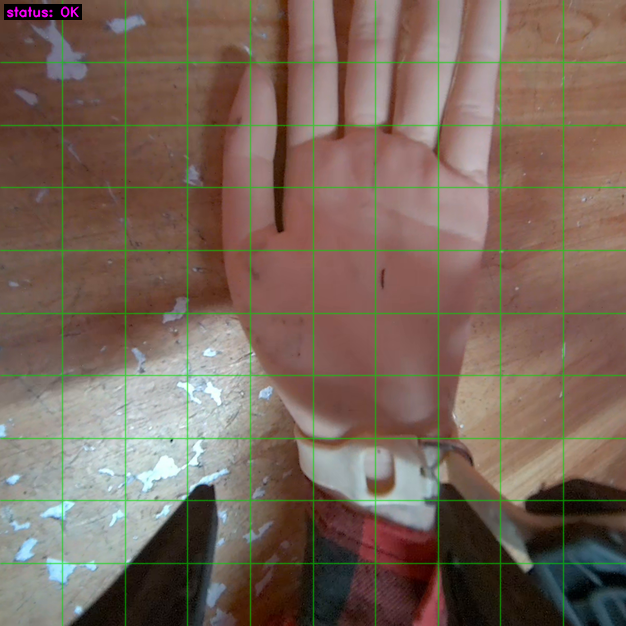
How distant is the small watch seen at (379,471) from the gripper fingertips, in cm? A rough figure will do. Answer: 3 centimeters.
